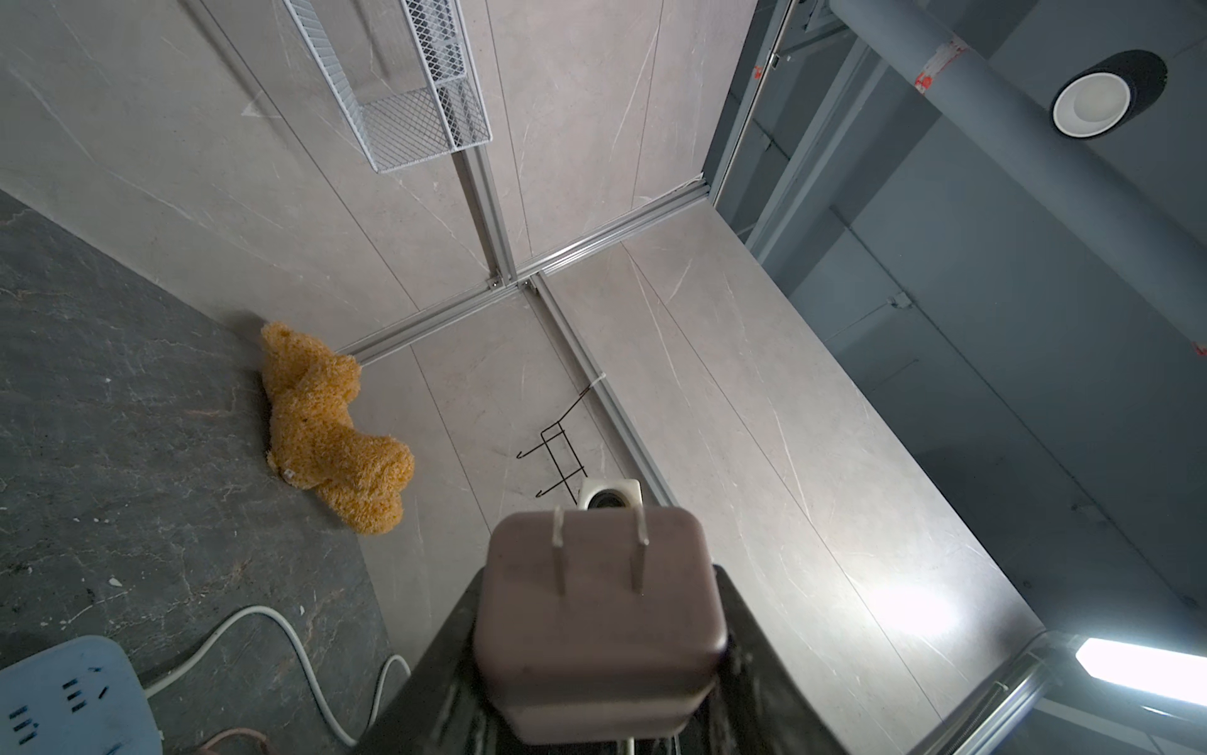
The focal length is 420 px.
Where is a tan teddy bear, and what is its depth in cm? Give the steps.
Position in the image: (358, 467)
Edge pixels: (263, 328), (383, 532)
Size in the image = √((383 - 263)² + (532 - 328)²) = 237 px
Real size ≈ 31.6 cm
Depth = focal length · real size / size in the image = 420 · 31.6 / 237 = 56.0 cm
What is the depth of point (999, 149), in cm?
139.1
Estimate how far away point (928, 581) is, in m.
0.726
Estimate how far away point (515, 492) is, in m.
0.763
